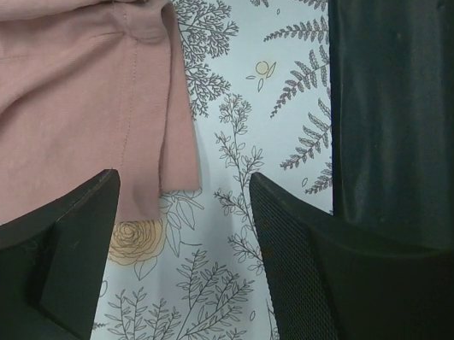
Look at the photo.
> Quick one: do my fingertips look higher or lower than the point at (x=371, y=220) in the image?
higher
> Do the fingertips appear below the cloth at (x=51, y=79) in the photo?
yes
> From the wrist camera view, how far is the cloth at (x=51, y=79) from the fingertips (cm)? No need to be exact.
9cm
